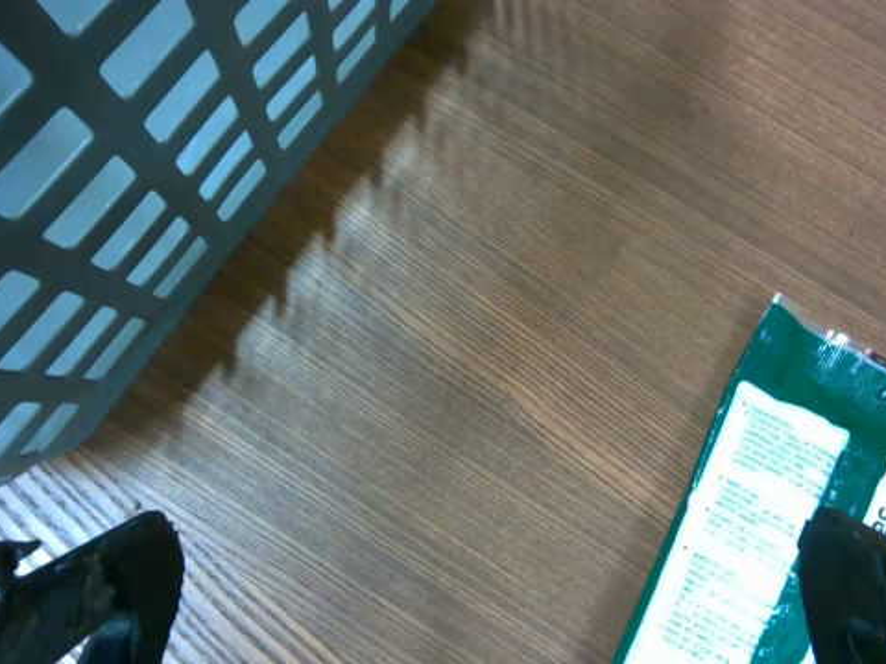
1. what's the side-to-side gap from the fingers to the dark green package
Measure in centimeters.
15.4 cm right
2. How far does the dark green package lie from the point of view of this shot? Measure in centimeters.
26.6 cm
